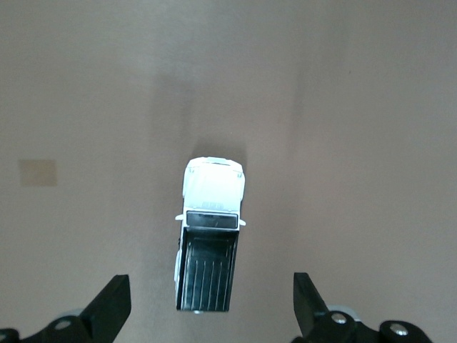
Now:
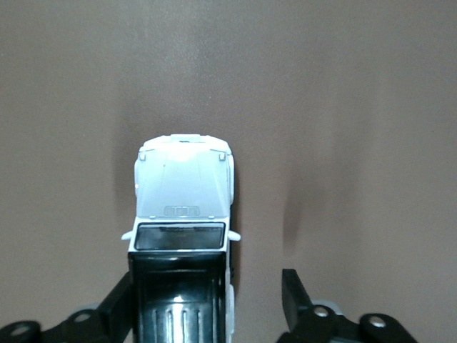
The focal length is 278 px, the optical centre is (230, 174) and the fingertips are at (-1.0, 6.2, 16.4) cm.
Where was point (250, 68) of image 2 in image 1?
[259, 118]
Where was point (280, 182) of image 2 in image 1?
[269, 190]
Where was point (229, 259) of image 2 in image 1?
[237, 234]
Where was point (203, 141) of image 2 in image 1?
[228, 163]
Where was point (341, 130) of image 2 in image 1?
[310, 161]
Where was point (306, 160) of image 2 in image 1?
[287, 178]
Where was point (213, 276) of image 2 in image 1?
[231, 243]
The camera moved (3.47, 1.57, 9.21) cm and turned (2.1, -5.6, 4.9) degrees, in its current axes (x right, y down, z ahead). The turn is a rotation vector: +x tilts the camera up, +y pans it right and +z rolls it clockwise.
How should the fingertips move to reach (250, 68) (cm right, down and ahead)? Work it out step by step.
Match in image 1: (259, 118)
Lens distortion: small
Without the rotation = (259, 118) rotated by (-2.1, 5.6, -4.9) degrees = (282, 124)
Parallax in y = 124 − 68 = 56 px
Pixels from centre = 124 − 174 = -50 px
Depth = (focal length × move down − pixels from centre × move ahead) / parallax = (278 × 1.57 − (-50) × 9.21) / 56 = (436.46 − (-460.5)) / 56 = 896.96 / 56 = 16.0 cm
Right of the camera = (x − centre x) × depth / focal length = (250 − 230) × 16.0 / 278 = 1.2 cm
Down from the camera = (y − centre y) × depth / focal length = (68 − 174) × 16.0 / 278 = -6.1 cm
Offset = (right, down, depth) − fingertips = (1.2, -6.1, 16.0) − (-1.0, 6.2, 16.4) = (2.2, -12.3, -0.4) cm
Between the fingers? no
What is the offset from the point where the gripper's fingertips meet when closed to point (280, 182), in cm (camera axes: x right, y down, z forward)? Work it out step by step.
Match in image 1: (269, 190)
Lens distortion: small
Without the rotation = (269, 190) rotated by (-2.1, 5.6, -4.9) degrees = (299, 196)
Parallax in x = 299 − 280 = 19 px
Pixels from centre = 299 − 230 = 69 px
Depth = (focal length × move right − pixels from centre × move ahead) / parallax = (278 × 3.47 − 69 × 9.21) / 19 = (964.66 − 635.49) / 19 = 329.17 / 19 = 17.3 cm
Right of the camera = (x − centre x) × depth / focal length = (280 − 230) × 17.3 / 278 = 3.1 cm
Down from the camera = (y − centre y) × depth / focal length = (182 − 174) × 17.3 / 278 = 0.5 cm
Offset = (right, down, depth) − fingertips = (3.1, 0.5, 17.3) − (-1.0, 6.2, 16.4) = (4.1, -5.7, 0.9) cm
Between the fingers? no
